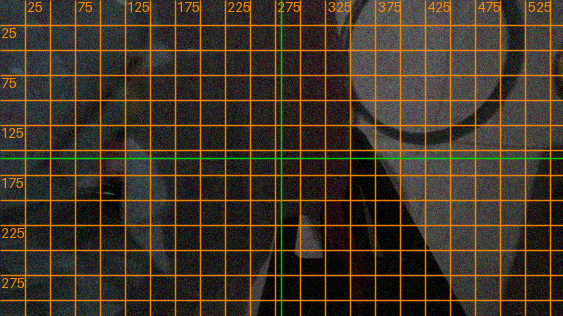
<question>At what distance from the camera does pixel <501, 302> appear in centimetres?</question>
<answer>67.7 cm.</answer>
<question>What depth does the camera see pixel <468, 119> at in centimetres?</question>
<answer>58.0 cm.</answer>
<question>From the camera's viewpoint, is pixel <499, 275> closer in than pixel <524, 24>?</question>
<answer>No.</answer>
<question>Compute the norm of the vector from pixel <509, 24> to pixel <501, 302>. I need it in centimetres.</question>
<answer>45.7 cm.</answer>
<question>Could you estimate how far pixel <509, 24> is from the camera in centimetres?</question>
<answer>54.0 cm.</answer>
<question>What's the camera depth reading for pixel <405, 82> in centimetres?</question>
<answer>56.3 cm.</answer>
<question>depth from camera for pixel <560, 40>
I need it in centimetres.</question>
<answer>54.7 cm.</answer>
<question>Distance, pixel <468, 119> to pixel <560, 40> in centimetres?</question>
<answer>16.7 cm.</answer>
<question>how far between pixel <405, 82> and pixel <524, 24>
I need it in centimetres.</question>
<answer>18.2 cm.</answer>
